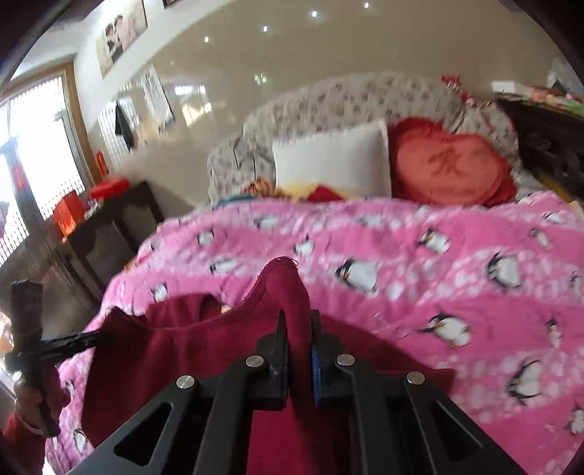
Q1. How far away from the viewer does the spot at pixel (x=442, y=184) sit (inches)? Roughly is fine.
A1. About 20 in from the camera.

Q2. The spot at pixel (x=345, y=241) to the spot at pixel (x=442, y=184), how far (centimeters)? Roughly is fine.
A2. About 43 cm, straight-line.

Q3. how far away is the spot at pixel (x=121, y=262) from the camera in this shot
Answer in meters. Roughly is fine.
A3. Approximately 2.03 m.

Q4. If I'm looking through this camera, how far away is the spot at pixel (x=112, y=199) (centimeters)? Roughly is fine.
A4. 127 cm from the camera.

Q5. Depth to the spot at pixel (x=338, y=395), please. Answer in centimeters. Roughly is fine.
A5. Estimated at 6 cm.

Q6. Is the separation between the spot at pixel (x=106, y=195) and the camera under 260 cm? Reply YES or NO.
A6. YES

